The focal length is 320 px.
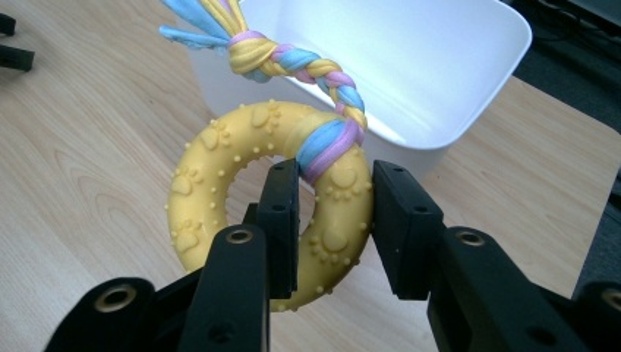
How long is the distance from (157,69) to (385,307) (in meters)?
0.370

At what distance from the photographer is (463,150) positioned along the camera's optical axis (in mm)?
361

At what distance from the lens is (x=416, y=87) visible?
34.8cm

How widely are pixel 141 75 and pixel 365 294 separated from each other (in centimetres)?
35.5

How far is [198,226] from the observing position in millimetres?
100

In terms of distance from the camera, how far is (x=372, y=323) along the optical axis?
0.269 metres

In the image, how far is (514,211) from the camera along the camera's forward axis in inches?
12.92

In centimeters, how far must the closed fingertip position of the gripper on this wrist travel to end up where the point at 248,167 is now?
23.2

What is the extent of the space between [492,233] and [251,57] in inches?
11.90

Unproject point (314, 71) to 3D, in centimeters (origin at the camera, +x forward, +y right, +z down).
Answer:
(10.7, 0.1, -3.5)

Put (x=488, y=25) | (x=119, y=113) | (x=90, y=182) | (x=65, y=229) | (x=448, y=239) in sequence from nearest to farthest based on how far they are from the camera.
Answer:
(x=448, y=239)
(x=488, y=25)
(x=65, y=229)
(x=90, y=182)
(x=119, y=113)

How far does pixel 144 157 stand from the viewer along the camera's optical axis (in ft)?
1.085

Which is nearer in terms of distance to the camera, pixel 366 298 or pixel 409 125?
pixel 366 298

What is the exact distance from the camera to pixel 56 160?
32.2cm

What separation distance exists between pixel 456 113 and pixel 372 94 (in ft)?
0.315

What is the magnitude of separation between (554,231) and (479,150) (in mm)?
109

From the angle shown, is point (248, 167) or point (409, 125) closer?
point (248, 167)

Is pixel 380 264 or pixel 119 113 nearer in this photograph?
pixel 380 264

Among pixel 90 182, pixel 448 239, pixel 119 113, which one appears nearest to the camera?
pixel 448 239

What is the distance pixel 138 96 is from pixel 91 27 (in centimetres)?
14.7

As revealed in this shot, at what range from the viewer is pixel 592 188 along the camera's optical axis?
13.76 inches

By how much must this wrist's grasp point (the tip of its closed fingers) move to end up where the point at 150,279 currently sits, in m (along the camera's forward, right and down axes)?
(0.162, -0.147, 0.083)

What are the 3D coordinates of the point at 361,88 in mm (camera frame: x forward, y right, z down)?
(381, 61, -104)

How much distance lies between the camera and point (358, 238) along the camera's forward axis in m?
0.094

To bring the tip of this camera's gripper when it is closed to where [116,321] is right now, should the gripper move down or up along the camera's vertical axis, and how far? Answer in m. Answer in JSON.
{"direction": "down", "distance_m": 0.018}

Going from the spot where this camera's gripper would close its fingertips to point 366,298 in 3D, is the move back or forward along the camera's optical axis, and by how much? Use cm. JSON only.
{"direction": "forward", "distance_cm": 16.6}

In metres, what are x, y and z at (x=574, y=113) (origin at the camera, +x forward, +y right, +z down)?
(0.403, 0.338, -0.079)
